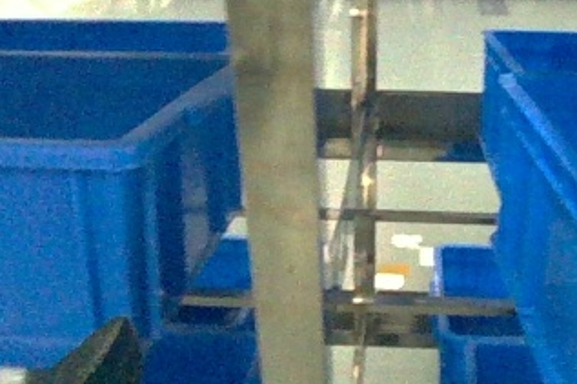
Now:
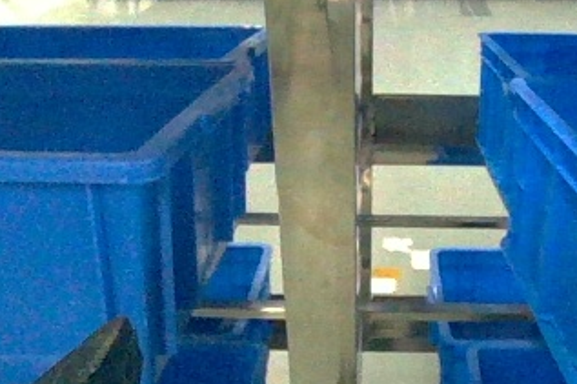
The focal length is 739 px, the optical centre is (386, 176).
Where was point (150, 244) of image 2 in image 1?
[134, 231]
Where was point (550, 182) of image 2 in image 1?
[532, 177]
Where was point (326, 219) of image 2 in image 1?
[292, 206]
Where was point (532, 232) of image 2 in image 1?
[517, 227]
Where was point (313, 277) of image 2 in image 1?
[281, 263]
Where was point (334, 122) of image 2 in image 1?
[296, 112]
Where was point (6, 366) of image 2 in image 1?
out of view
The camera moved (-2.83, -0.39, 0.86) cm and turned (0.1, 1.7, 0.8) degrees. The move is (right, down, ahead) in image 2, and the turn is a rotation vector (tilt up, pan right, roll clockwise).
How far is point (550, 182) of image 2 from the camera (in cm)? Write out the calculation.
Same point in image 1: (532, 177)
Lens distortion: small
Corrected for the turn = (532, 177) rotated by (-0.1, -1.7, -0.8) degrees = (509, 176)
Shift in x = 509 − 550 = -41 px
Pixels from centre = 509 − 386 = 123 px
Depth = (focal length × move right − pixels from centre × move ahead) ÷ shift = (739 × (-2.83) − 123 × 0.86) ÷ (-41) = (-2091.37 − 105.78) ÷ (-41) = -2197.15 ÷ (-41) = 53.6 cm
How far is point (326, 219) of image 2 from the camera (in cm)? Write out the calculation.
Same point in image 1: (292, 206)
Lens distortion: small
Corrected for the turn = (292, 206) rotated by (-0.1, -1.7, -0.8) degrees = (270, 209)
Shift in x = 270 − 326 = -56 px
Pixels from centre = 270 − 386 = -116 px
Depth = (focal length × move right − pixels from centre × move ahead) ÷ shift = (739 × (-2.83) − (-116) × 0.86) ÷ (-56) = (-2091.37 − (-99.76)) ÷ (-56) = -1991.61 ÷ (-56) = 35.6 cm
